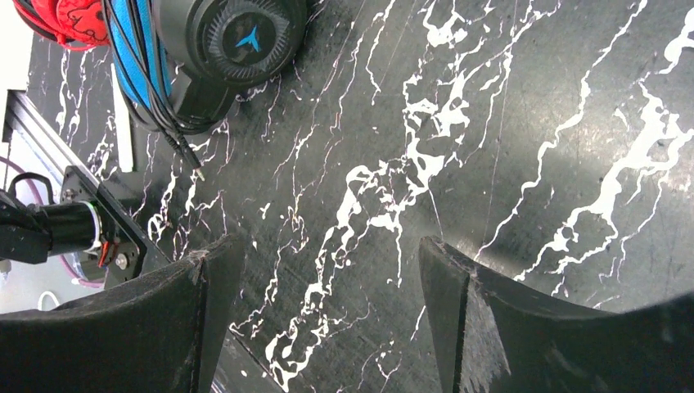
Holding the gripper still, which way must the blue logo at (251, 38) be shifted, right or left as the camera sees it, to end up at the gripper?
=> Right.
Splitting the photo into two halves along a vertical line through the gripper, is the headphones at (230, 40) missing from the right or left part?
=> Right.
